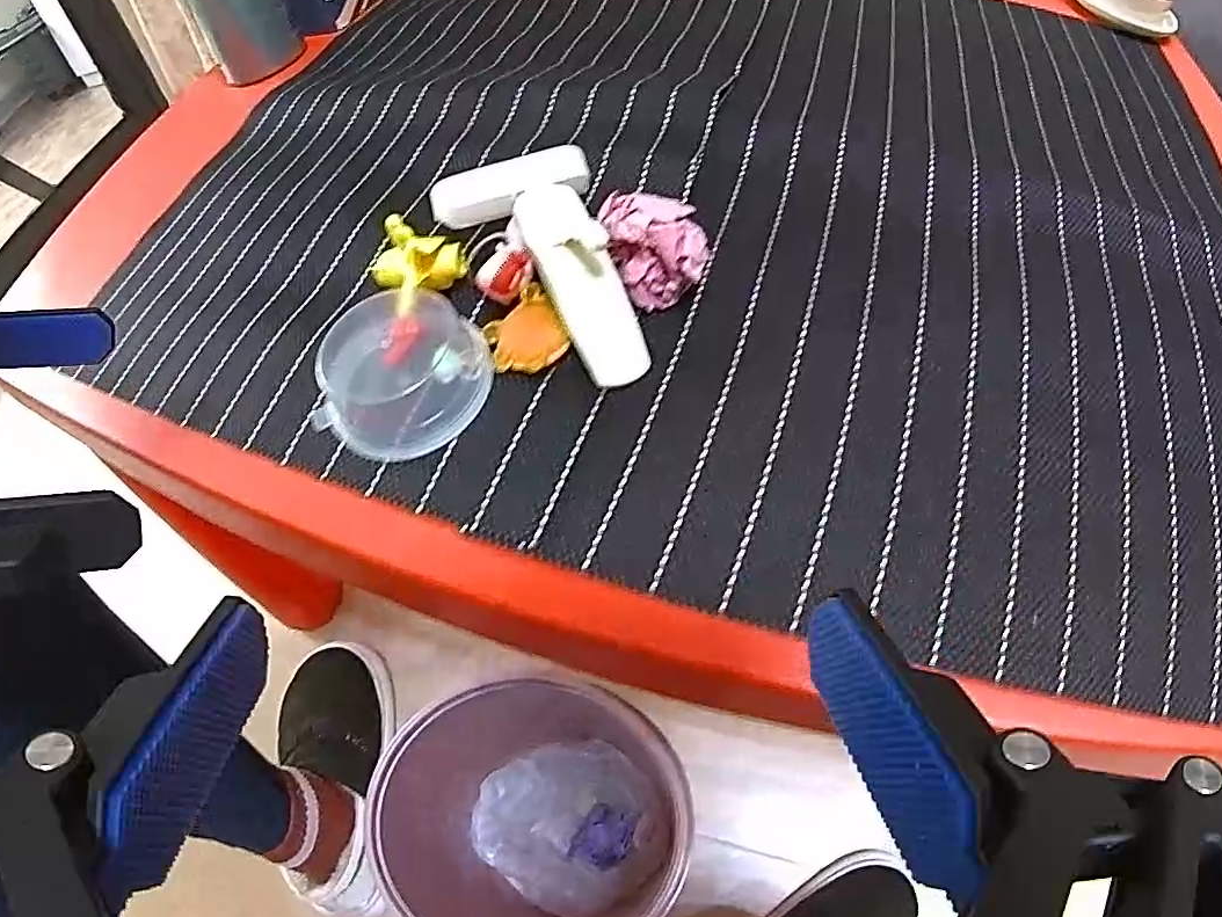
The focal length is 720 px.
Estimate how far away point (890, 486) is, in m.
0.191
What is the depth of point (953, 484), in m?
0.186
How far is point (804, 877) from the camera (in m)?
0.494
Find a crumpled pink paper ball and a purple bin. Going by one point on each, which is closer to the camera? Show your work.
Crumpled pink paper ball: at (659, 245), depth ≈ 22.7 cm
Purple bin: at (532, 830), depth ≈ 53.5 cm
Compare the depths: 22.7 < 53.5
Closer to the camera: crumpled pink paper ball
